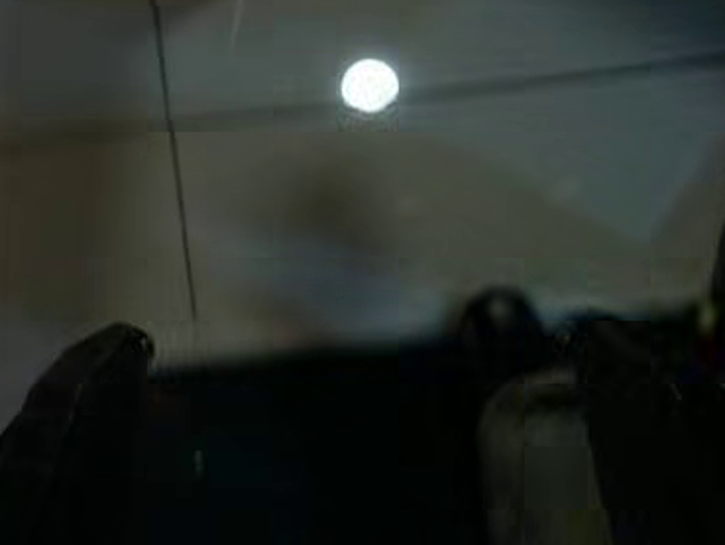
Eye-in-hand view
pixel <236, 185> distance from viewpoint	66 centimetres
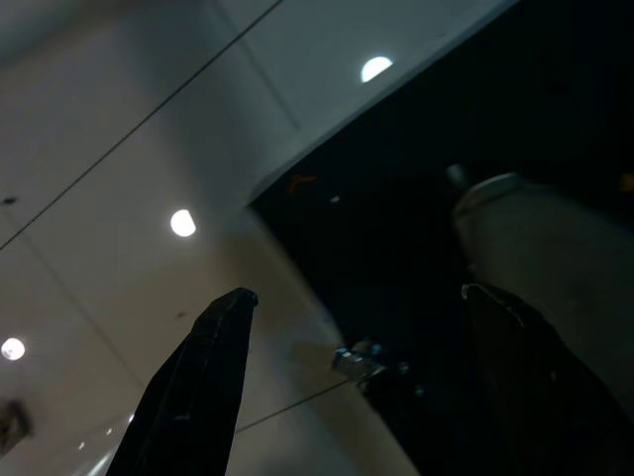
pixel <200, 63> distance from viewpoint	64 centimetres
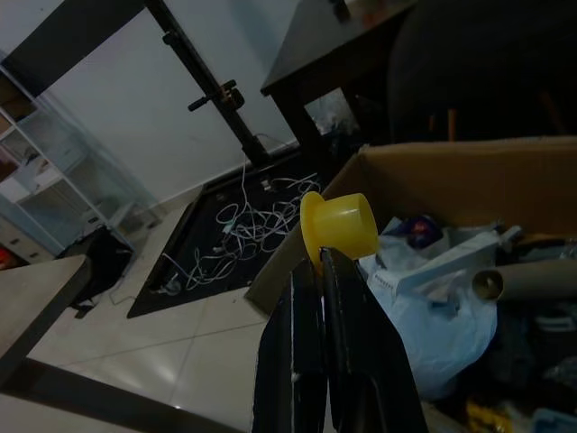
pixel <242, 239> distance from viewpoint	170 centimetres
